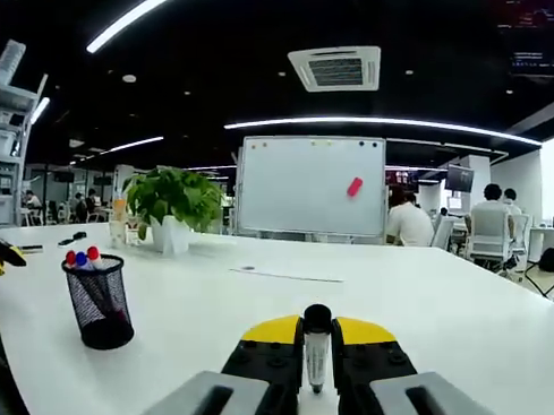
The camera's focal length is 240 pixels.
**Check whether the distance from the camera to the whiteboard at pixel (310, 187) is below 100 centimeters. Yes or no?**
no

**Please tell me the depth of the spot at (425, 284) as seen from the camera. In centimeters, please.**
45.4

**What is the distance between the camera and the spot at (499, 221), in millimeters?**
1791

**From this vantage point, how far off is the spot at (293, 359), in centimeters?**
7.0

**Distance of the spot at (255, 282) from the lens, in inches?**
20.4

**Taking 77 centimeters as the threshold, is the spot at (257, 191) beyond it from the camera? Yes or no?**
yes

